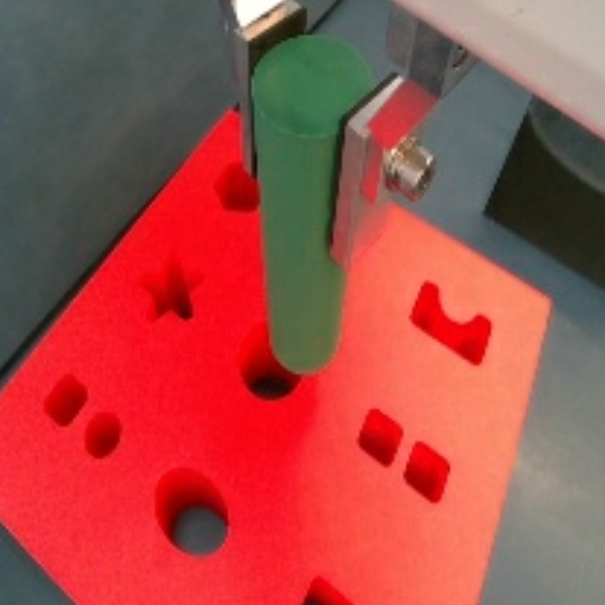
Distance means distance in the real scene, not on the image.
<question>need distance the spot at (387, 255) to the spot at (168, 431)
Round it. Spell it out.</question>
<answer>fourteen centimetres</answer>
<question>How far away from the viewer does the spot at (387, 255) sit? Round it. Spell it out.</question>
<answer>twenty-seven centimetres</answer>
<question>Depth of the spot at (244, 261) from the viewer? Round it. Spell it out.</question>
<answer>twenty-seven centimetres</answer>
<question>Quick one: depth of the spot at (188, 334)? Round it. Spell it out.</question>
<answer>twenty-four centimetres</answer>
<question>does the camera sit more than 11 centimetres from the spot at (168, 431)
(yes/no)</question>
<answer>yes</answer>
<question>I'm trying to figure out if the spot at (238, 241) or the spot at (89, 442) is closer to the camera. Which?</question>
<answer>the spot at (89, 442)</answer>
